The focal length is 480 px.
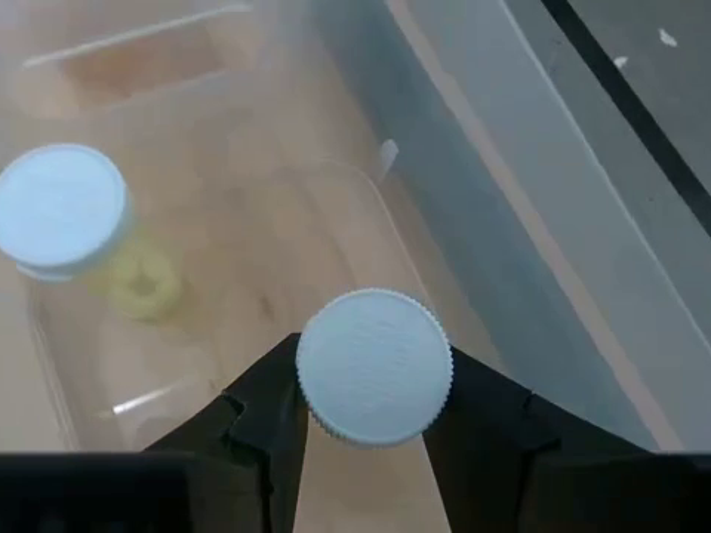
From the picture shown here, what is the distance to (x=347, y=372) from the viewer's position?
0.081 metres

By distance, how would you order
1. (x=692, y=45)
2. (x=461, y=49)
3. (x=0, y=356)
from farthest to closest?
(x=692, y=45) > (x=461, y=49) > (x=0, y=356)

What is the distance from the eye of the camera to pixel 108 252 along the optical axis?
0.097 metres

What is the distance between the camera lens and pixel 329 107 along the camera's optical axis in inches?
7.35

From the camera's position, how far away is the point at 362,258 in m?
0.172

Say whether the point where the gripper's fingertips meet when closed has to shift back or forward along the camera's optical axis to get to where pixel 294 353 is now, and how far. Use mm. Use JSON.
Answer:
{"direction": "back", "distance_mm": 19}

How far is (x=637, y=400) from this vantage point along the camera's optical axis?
17.1 centimetres

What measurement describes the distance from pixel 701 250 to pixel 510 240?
1217mm

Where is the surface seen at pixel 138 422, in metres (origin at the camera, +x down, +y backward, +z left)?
(0.050, -0.147, 0.069)

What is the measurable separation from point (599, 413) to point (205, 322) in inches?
5.42

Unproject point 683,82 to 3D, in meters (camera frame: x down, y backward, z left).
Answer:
(-0.479, -1.290, -0.848)

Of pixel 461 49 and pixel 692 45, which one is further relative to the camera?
pixel 692 45

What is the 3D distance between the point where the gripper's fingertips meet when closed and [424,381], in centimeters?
2.8

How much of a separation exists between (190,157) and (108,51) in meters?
0.057

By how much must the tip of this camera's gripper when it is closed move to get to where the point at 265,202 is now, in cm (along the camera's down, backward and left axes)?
(-4.3, -6.3, 3.6)

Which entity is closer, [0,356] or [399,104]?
[0,356]

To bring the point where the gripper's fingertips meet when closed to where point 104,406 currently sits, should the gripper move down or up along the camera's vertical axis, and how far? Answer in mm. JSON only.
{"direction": "down", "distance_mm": 26}

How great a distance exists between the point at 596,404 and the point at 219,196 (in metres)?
0.151

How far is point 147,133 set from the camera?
174mm

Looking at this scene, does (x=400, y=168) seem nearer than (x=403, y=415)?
No

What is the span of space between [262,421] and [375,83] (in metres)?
0.159

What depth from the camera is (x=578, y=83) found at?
4.046 feet

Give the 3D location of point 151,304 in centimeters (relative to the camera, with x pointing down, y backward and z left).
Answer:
(1.2, -15.0, 6.6)

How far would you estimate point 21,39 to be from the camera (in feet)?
0.578

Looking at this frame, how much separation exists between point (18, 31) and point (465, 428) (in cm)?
21.5

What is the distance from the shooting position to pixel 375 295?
0.086 meters

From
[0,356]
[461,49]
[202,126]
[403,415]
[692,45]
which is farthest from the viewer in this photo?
[692,45]
